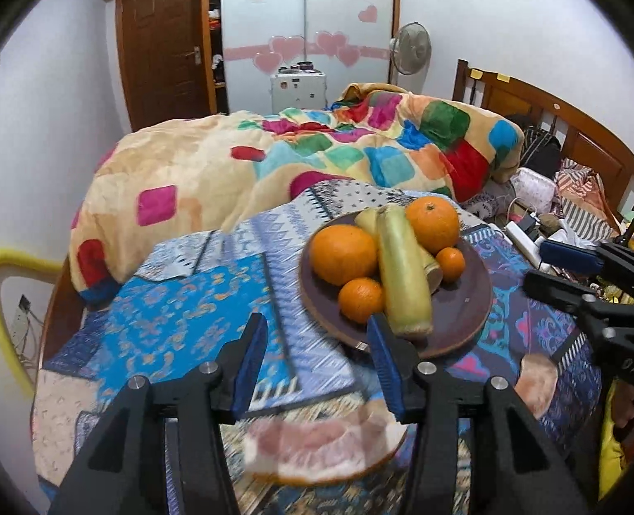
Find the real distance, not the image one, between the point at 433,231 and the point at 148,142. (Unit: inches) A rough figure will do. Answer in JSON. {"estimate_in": 26}
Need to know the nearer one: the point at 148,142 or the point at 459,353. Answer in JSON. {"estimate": "point at 459,353"}
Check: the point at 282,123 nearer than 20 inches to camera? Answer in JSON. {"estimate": false}
